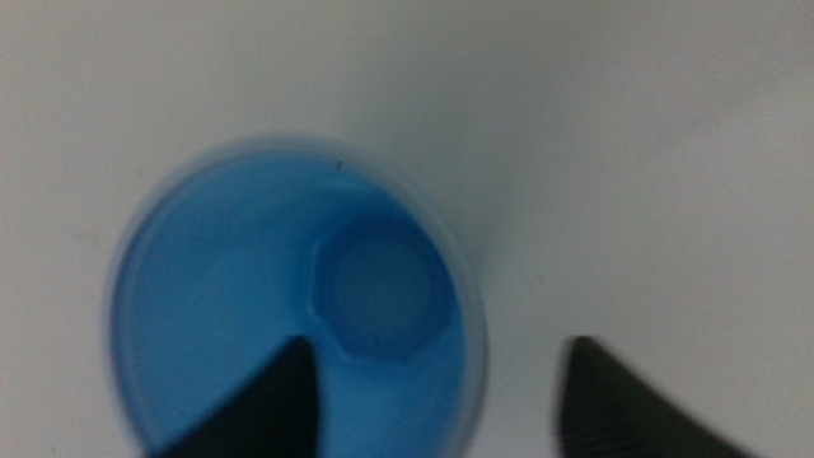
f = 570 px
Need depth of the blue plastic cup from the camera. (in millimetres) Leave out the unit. 175
